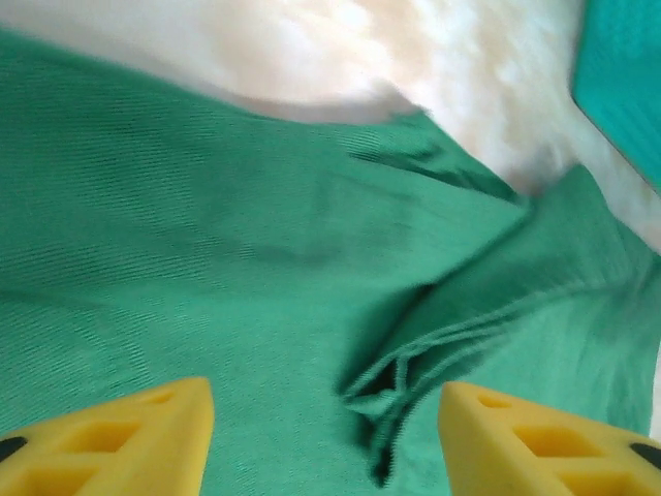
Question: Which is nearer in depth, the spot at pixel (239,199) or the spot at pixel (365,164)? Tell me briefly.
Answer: The spot at pixel (239,199), it seems.

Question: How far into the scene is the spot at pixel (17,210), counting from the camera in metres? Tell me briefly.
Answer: I'd estimate 0.118 metres.

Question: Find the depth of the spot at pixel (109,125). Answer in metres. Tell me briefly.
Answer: Roughly 0.132 metres.

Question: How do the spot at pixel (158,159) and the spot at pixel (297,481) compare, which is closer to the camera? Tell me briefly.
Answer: The spot at pixel (158,159) is closer.

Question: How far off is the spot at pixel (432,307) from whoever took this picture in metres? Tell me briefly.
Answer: Close to 0.204 metres.

